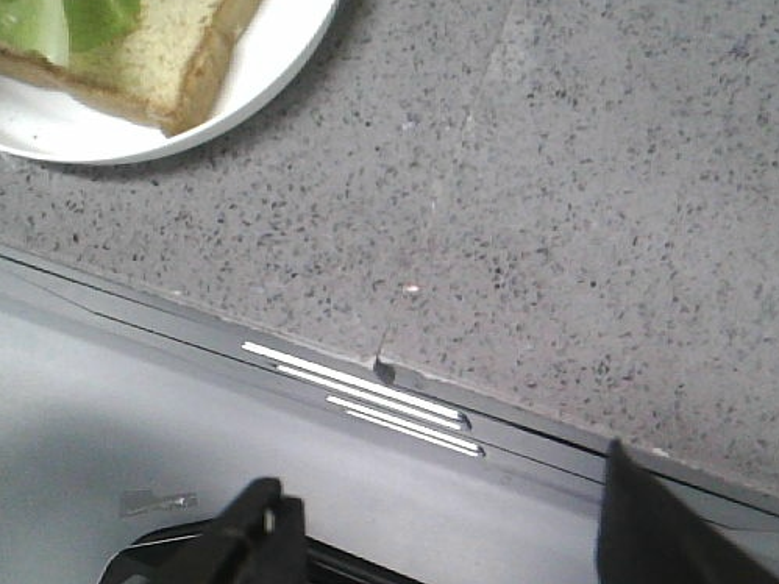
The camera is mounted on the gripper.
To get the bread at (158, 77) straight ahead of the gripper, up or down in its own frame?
In the gripper's frame, pointing straight at the bread at (158, 77) requires the gripper to move up.
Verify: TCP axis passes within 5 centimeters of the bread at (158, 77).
No
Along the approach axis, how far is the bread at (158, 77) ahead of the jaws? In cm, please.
To be level with the bread at (158, 77), the gripper must still advance 18.1 centimeters.
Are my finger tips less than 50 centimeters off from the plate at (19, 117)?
Yes
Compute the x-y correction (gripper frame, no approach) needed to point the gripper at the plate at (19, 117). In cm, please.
The alignment correction needed for the plate at (19, 117) in the tool frame is 16.0 centimeters to the left and 3.9 centimeters up.
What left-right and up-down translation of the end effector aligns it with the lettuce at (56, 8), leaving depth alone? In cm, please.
You point straight at the lettuce at (56, 8) after moving 12.7 centimeters to the left and 7.6 centimeters up.
